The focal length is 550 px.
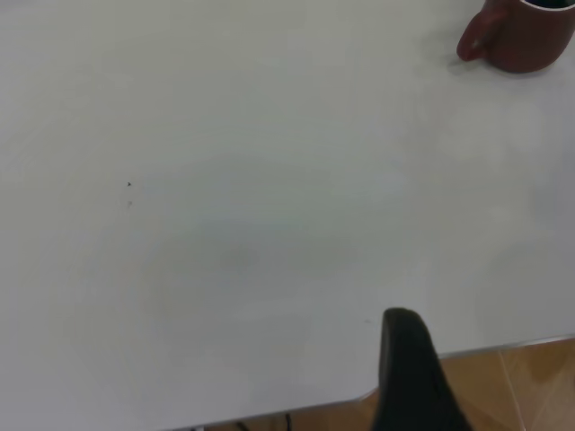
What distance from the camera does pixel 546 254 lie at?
491 millimetres

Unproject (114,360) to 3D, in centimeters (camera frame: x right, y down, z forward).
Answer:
(-14.9, 11.6, 46.2)

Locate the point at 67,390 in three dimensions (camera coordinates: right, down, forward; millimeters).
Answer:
(-184, 137, 453)

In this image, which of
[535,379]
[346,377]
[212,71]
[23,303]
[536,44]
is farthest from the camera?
[535,379]

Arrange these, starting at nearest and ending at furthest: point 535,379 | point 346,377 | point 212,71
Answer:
point 346,377, point 212,71, point 535,379

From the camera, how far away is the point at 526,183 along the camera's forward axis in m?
0.52

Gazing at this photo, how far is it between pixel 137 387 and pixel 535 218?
378mm

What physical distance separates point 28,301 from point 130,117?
0.21 metres

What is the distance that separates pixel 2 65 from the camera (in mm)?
602

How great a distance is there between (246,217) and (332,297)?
11.1cm

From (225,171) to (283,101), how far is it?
10.1cm

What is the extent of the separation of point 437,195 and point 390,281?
9.9 cm

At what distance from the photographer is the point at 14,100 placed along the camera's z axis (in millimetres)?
581

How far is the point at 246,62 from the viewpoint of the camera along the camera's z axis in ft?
1.95

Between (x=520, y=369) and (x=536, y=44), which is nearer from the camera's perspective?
(x=536, y=44)

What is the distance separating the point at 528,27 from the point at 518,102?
78mm

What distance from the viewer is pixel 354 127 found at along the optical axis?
1.820 ft

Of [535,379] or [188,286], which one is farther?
[535,379]

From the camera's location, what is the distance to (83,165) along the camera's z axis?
54.4cm

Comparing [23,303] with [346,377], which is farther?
[23,303]

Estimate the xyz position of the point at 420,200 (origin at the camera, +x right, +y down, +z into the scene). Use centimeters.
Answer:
(11.9, -2.0, 51.7)

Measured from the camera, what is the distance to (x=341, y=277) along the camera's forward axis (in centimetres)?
48.7

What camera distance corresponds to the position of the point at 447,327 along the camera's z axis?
1.527 feet
